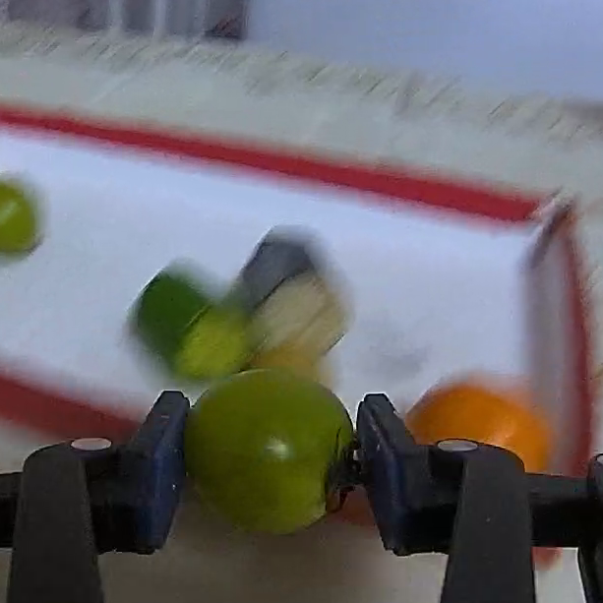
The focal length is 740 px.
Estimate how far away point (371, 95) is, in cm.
58.3
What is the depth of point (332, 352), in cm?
27.9
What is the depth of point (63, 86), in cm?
54.5
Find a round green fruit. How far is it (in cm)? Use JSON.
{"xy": [269, 449], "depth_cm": 12.2}
